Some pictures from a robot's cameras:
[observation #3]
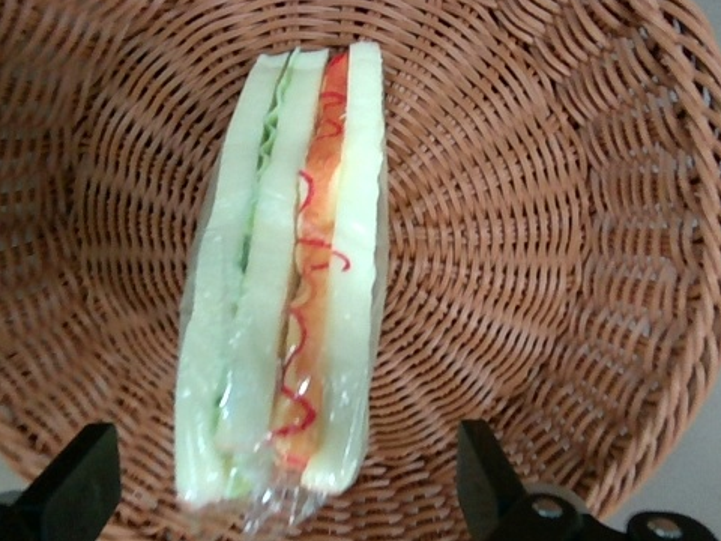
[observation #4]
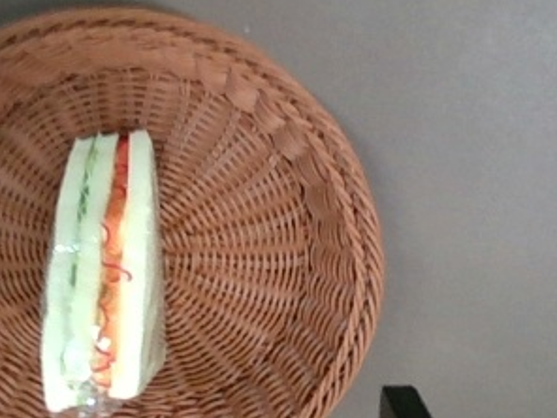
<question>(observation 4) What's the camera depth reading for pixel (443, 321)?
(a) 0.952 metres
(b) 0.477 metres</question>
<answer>b</answer>
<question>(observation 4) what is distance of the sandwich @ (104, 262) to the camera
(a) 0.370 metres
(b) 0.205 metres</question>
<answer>a</answer>
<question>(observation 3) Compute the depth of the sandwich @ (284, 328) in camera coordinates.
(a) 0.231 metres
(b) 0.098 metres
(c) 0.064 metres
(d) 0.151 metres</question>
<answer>d</answer>
